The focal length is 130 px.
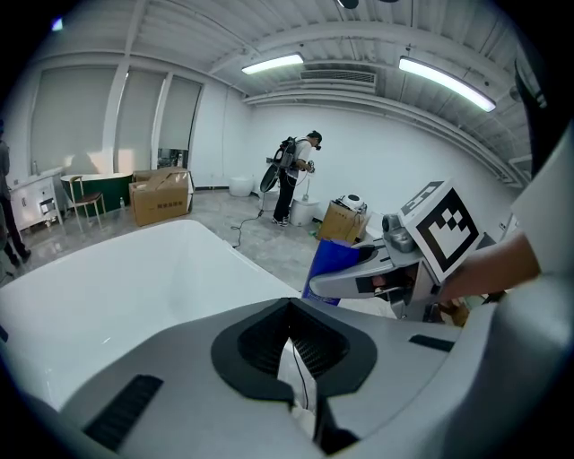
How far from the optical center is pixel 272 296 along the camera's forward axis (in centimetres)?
47.0

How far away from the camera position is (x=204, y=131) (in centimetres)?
252.3

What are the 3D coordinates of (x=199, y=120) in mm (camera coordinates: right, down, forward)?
(-2032, -2532, 2305)

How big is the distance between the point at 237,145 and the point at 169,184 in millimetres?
2624

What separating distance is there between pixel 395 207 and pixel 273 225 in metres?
2.376

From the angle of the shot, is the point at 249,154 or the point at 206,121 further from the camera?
the point at 249,154

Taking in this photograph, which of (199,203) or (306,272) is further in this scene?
(199,203)

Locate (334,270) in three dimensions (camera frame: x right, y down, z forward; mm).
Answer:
(59, 51, 160)

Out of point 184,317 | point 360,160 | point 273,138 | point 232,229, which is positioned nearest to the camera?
point 184,317

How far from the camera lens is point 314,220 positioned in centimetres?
311.5

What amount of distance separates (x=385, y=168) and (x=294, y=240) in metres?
2.208

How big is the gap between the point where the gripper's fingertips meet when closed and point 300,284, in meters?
1.275

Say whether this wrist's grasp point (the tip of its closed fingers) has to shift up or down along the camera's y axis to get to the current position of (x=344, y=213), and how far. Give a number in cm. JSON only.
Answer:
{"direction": "up", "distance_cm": 30.0}

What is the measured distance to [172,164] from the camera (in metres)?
2.383

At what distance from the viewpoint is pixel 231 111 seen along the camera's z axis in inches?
107.91

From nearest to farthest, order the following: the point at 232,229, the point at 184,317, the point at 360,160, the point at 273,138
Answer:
1. the point at 184,317
2. the point at 232,229
3. the point at 360,160
4. the point at 273,138

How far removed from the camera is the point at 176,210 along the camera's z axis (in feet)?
5.411

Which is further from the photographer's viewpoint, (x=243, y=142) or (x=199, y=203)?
(x=243, y=142)

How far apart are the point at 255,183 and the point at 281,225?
6.377 feet

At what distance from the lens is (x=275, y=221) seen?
241.2 centimetres

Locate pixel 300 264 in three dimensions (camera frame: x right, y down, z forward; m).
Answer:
(0.147, 0.414, 1.564)

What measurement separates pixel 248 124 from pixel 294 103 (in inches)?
59.71

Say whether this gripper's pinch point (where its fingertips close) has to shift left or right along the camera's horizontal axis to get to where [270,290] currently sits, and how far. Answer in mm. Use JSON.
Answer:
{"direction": "left", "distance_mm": 71}

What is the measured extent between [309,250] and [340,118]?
2726 mm

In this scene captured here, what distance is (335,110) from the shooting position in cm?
222.1

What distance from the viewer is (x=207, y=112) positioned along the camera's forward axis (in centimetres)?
233.7

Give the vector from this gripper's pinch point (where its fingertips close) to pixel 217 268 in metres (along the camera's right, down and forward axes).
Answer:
(-0.332, 0.126, 0.466)
